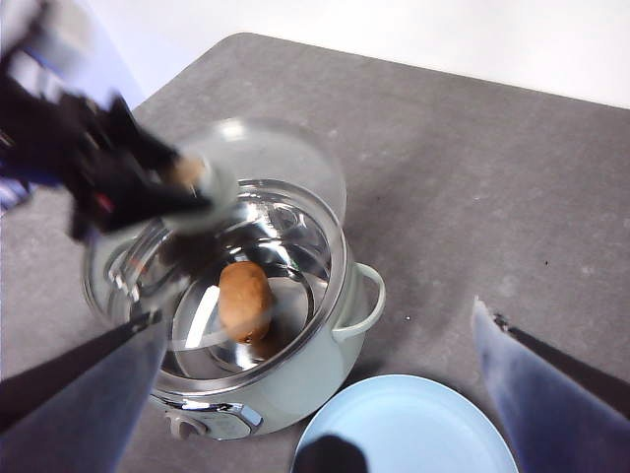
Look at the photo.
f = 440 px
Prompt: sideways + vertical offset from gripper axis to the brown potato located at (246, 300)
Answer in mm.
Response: left: 73 and down: 142

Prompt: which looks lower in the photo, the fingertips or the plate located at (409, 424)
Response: the plate located at (409, 424)

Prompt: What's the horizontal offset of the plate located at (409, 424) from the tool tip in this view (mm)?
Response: right: 84

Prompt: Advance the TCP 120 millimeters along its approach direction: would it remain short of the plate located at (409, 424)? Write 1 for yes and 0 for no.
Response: 1

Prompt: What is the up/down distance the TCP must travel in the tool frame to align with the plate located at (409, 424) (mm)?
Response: down: 250

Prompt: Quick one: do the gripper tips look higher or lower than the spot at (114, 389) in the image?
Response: higher

